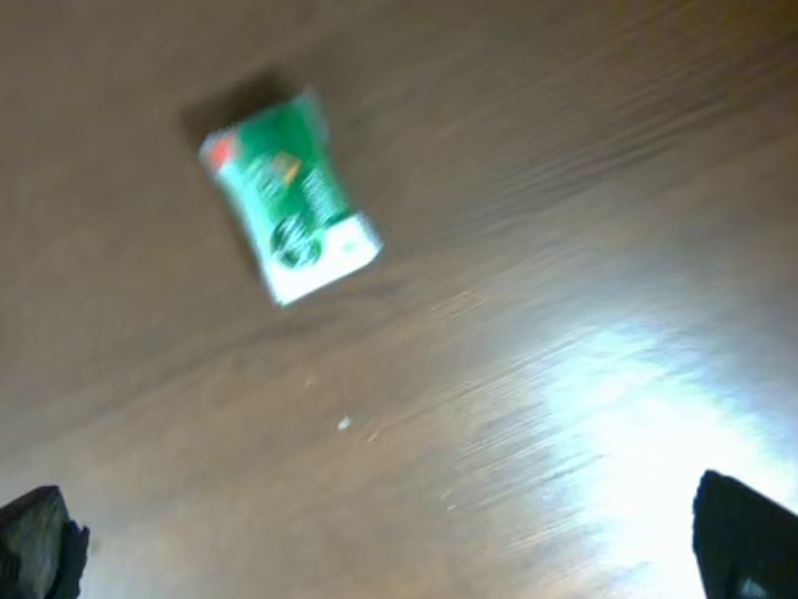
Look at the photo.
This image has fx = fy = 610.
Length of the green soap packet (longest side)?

close to 8.9 centimeters

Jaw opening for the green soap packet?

I'd put it at 5.2 centimeters.

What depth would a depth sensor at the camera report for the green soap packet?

About 29.8 centimeters.

